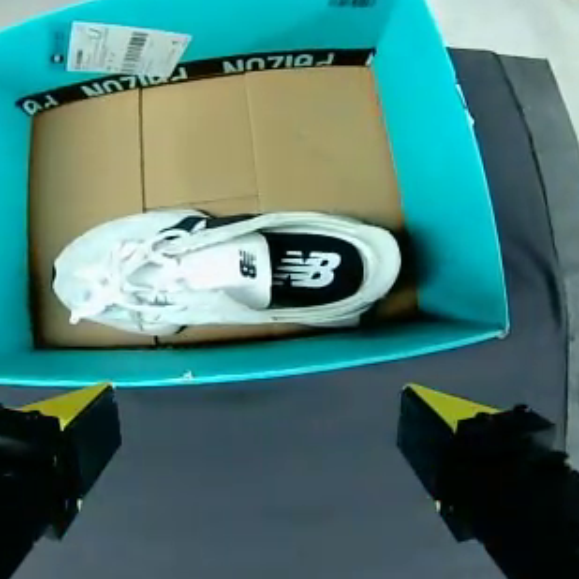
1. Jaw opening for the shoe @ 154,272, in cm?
7.7 cm
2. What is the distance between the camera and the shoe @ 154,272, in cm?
28.8 cm
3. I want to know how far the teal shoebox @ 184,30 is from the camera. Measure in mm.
307 mm
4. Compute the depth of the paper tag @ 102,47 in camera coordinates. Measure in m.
0.305 m
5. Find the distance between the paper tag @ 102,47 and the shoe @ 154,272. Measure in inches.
8.3 in
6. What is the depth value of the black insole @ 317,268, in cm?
31.7 cm
